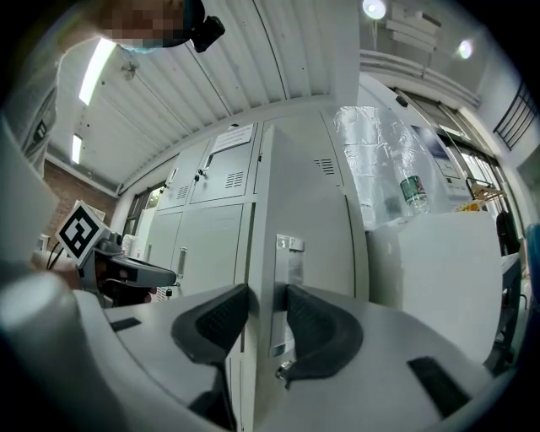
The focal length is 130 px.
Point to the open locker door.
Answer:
(321, 219)

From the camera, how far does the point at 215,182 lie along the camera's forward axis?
0.449 m

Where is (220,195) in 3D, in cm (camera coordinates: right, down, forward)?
(-17.1, -8.1, 41.7)

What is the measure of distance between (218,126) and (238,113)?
296 millimetres

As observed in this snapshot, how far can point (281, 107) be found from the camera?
1078mm

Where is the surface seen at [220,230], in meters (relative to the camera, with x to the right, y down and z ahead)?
(-0.149, 0.036, 0.366)

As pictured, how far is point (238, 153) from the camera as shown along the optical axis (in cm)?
47.1

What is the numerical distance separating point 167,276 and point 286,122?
0.626 m

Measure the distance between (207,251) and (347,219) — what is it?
38.7 centimetres

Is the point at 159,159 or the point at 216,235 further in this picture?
the point at 159,159

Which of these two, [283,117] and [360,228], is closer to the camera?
[360,228]

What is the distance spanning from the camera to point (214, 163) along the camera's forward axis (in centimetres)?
49.6

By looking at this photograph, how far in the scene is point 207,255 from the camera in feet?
1.153

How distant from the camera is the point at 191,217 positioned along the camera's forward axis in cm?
42.8

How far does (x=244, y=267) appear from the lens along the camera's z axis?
30.6cm

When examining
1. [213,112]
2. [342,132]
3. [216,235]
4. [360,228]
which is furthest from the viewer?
[213,112]

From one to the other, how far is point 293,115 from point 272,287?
647 mm

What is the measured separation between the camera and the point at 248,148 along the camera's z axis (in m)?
0.463
